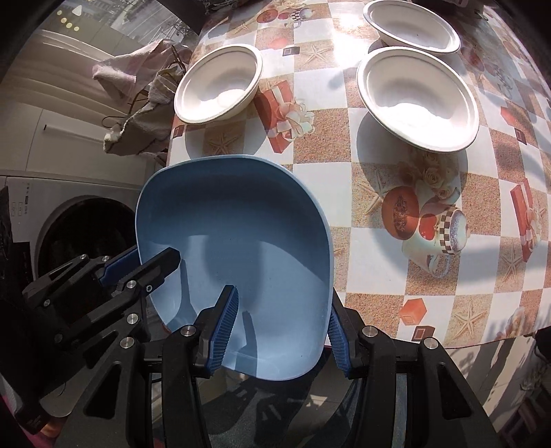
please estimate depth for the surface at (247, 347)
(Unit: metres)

around 0.15 m

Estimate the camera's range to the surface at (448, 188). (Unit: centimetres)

around 16 cm

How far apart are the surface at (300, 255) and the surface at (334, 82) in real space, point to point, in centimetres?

around 21 cm

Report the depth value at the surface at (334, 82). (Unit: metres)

around 0.20 m

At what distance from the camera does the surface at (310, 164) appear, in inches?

around 8 in

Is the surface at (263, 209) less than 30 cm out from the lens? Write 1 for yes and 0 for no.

1

